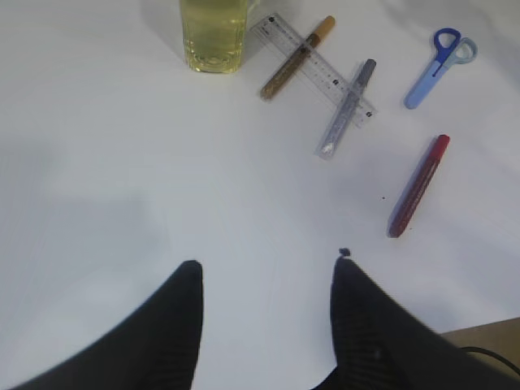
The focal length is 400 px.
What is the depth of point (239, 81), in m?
0.432
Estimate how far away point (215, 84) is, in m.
0.428
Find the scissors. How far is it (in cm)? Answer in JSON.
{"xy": [465, 46], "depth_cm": 48.0}
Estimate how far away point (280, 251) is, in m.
0.389
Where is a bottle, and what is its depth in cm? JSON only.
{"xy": [214, 23], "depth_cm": 35.5}
